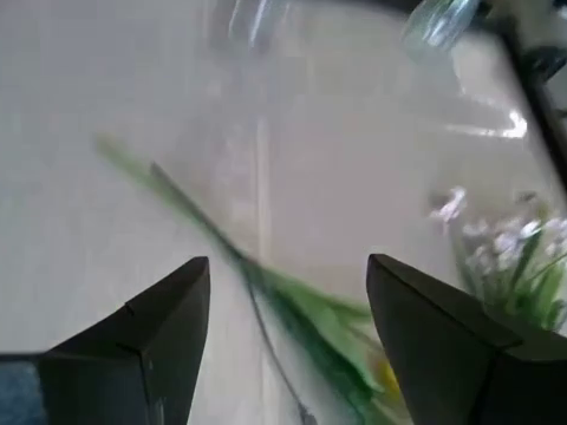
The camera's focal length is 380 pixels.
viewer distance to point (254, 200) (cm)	33.1
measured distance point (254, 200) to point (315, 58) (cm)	20.8
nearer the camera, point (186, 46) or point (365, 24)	point (186, 46)
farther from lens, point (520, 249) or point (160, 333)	point (520, 249)
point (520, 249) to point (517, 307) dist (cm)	5.1
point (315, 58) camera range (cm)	44.1
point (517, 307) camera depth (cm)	34.4
